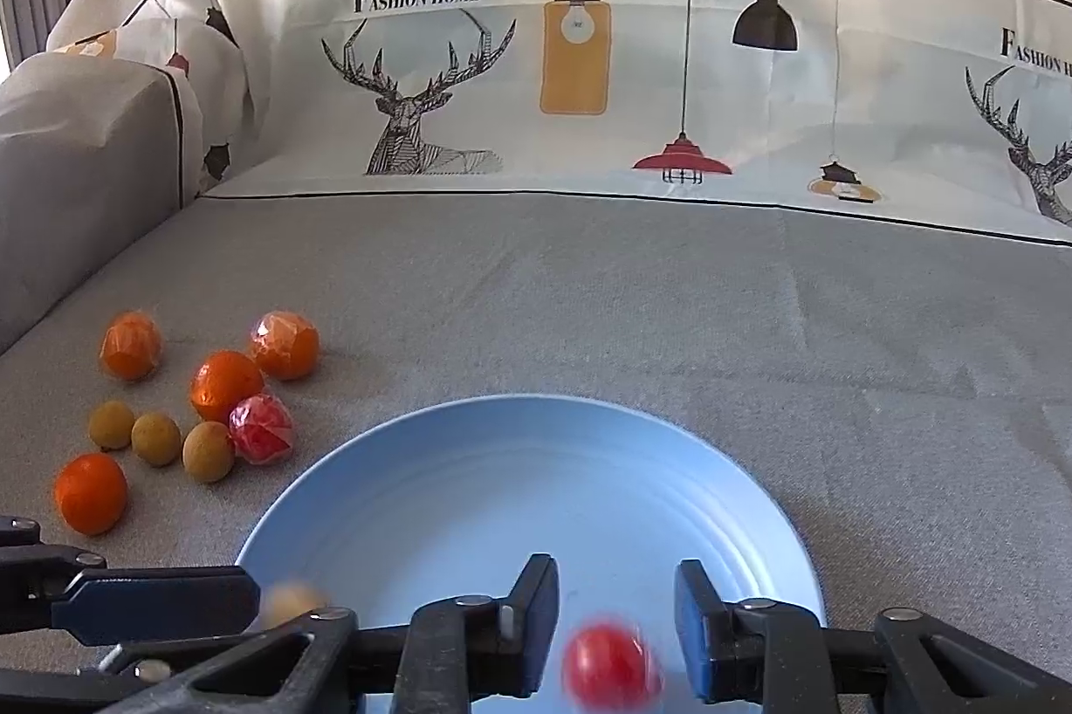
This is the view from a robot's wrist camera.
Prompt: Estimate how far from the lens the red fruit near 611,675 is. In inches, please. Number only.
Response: 6.8

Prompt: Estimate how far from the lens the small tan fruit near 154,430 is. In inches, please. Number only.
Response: 10.0

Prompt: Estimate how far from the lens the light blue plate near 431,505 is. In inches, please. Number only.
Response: 9.7

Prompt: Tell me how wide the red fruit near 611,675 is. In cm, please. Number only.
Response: 2.7

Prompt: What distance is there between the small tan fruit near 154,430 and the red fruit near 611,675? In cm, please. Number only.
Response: 24.2

